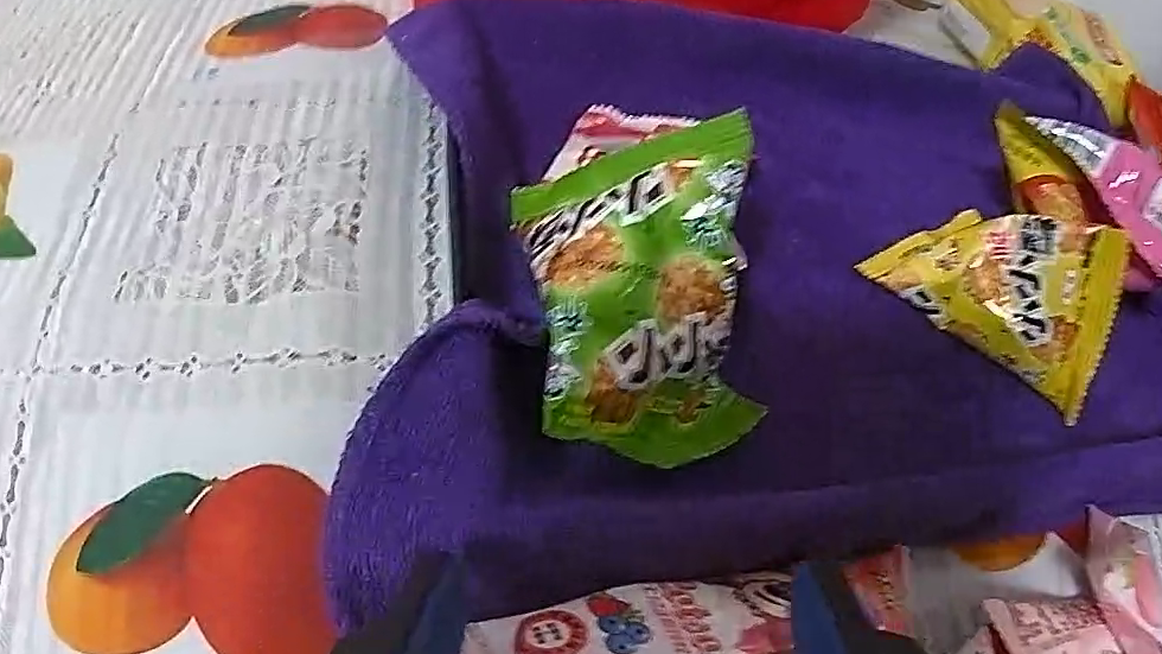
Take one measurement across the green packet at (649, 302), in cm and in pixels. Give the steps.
Actual size ≈ 8.1 cm
Edge pixels: (625, 142), (675, 467)
Apparent size = √((675 - 625)² + (467 - 142)²) = 329 px
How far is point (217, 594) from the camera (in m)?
0.144
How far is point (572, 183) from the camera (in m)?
0.188
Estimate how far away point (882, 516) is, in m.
0.157
